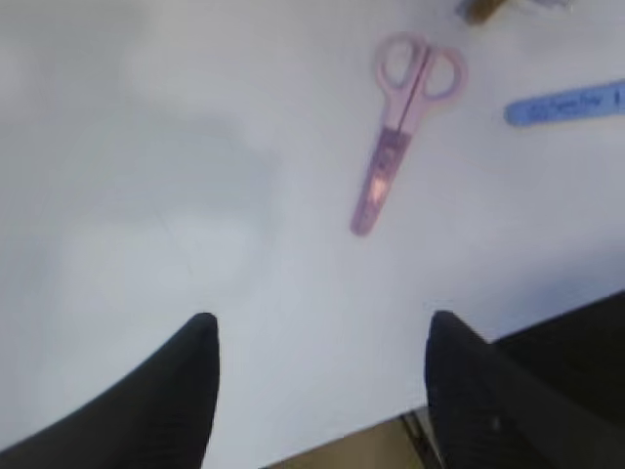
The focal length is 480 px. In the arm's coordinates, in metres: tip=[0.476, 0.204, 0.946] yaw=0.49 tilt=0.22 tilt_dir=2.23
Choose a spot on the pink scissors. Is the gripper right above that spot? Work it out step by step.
Pink scissors: pixel (400, 132)
Spot straight below the gripper: (330, 232)
Offset right in the picture ≈ 0.041 m
Offset up in the picture ≈ 0.061 m
Picture right, in the arm's axes = (cos(yaw), sin(yaw)) = (cos(0.49), sin(0.49)) = (0.882, 0.471)
Picture up, in the arm's axes = (-sin(yaw), cos(yaw)) = (-0.471, 0.882)
Move = offset right · picture right + offset up · picture up = 0.041 · (0.882, 0.471) + 0.061 · (-0.471, 0.882) = (0.007, 0.073) m
Goal = tip + move = (0.476, 0.204) + (0.007, 0.073) = (0.483, 0.277) m
Length of the move = √(0.007² + 0.073²) = 0.073 m
Lined up (within 0.02 m)? 0.073 ≥ 0.02, so no
